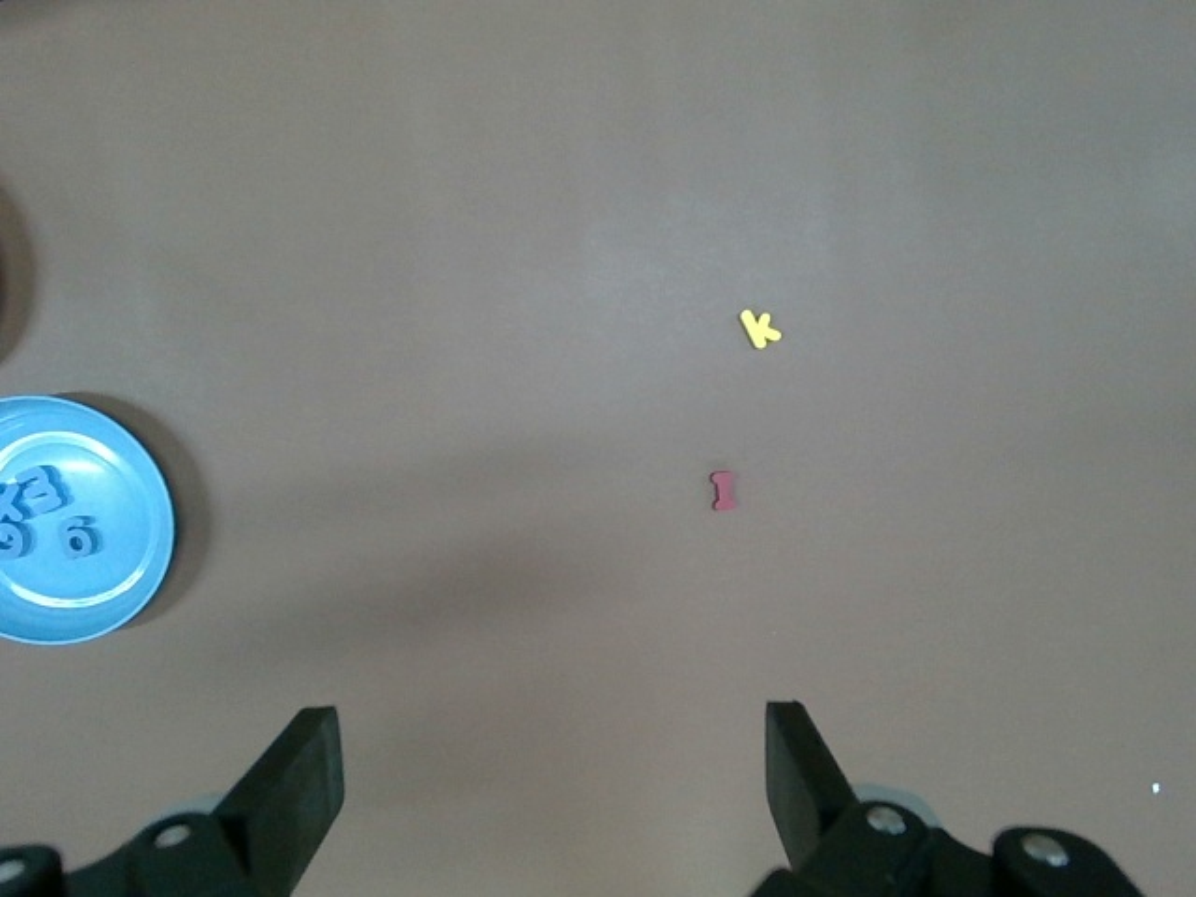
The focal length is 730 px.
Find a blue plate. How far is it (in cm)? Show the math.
Location: (85, 499)
Edges: (86, 408), (86, 638)
Size in pixels = 638 - 408 = 230 px
Real size ~ 18.6 cm
Distance = focal length * real size / size in pixels = 730 * 18.6 / 230 = 59.0 cm
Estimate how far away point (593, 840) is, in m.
0.637
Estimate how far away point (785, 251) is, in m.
0.578
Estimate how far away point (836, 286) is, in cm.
58.3
